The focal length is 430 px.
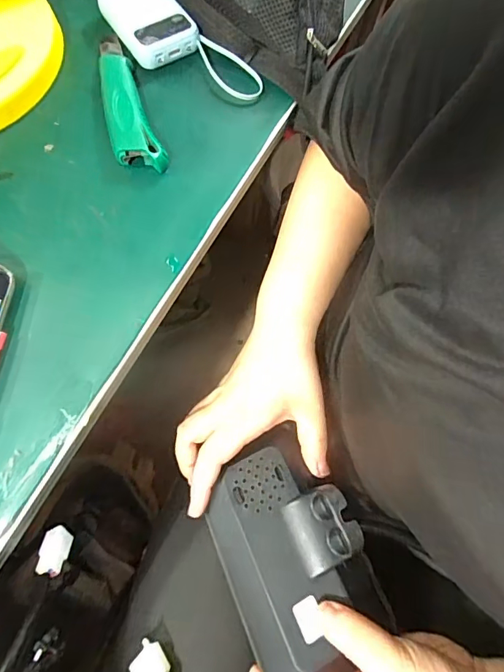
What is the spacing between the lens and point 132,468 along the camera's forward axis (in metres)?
0.952

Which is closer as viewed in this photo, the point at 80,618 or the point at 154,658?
the point at 154,658

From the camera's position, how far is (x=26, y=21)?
0.348 metres

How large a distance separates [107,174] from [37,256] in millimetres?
87

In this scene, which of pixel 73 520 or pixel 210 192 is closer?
pixel 210 192

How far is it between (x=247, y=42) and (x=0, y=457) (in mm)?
392

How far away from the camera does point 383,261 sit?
0.843ft

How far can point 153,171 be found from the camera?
0.346 m

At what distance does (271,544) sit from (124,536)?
67.6 cm

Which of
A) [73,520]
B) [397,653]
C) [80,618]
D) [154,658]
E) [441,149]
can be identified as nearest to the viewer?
[441,149]

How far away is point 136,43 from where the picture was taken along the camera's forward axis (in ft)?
1.162

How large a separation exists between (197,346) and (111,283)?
0.779 meters

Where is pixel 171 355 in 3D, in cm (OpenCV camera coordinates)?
(-19.3, 2.8, 107.4)

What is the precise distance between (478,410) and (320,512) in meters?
0.151

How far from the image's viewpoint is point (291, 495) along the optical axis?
33.8 centimetres

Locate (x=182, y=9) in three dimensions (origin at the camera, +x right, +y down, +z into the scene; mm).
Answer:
(-66, -313, 358)

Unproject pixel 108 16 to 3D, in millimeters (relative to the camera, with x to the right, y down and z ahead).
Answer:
(-140, -312, 369)

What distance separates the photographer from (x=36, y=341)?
1.030 ft

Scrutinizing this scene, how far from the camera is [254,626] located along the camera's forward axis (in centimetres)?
32.5

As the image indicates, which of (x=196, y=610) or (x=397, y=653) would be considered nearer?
(x=397, y=653)

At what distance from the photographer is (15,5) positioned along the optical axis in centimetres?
34.7

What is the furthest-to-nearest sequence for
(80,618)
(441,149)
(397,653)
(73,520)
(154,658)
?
(73,520) > (80,618) > (154,658) > (397,653) > (441,149)

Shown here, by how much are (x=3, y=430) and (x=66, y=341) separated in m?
0.066
